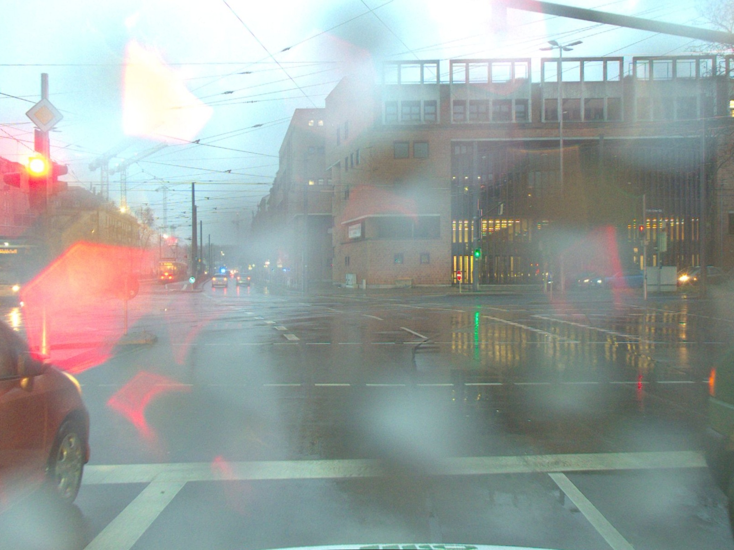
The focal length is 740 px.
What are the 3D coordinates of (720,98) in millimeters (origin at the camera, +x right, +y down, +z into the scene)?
(7484, -3571, 15539)

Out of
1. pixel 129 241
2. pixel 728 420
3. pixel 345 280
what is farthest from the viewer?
pixel 345 280

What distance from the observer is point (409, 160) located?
68.6m

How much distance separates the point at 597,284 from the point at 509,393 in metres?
42.3

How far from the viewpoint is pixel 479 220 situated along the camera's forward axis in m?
60.5

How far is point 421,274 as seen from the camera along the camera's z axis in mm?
68549

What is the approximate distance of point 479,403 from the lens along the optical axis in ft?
27.9

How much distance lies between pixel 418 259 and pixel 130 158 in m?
56.6

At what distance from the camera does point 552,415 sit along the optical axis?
785cm

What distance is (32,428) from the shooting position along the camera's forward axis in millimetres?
4163

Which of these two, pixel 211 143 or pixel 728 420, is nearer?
pixel 728 420

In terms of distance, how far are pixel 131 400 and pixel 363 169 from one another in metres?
62.7

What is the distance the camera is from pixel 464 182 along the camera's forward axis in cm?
6818

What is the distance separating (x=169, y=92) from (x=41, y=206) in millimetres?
23031

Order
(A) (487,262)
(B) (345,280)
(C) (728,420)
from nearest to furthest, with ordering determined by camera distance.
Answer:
(C) (728,420), (A) (487,262), (B) (345,280)

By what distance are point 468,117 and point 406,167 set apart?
24.0 ft

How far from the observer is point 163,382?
976 centimetres

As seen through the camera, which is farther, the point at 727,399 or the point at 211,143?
the point at 211,143

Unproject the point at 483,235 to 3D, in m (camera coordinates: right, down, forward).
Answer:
(9.50, -3.09, 60.12)

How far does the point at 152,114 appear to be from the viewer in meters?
12.7

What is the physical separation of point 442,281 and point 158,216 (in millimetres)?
56374

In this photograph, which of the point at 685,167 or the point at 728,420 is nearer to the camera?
the point at 728,420

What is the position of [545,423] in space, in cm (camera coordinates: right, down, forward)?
(182, 145, 756)
